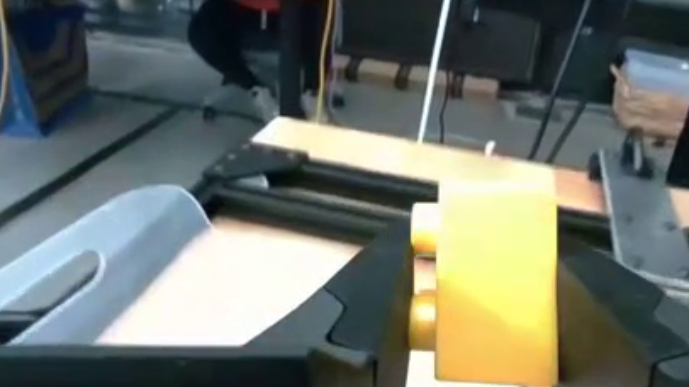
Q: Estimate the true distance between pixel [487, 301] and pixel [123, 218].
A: Around 23.3 cm.
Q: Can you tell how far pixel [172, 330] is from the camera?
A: 31.7 cm, roughly.
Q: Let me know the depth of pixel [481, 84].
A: 300.5 cm from the camera.
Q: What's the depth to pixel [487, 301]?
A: Around 8.6 cm.
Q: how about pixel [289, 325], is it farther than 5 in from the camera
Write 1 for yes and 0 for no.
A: 0
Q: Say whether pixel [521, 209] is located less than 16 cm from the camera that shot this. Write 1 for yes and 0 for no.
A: 1
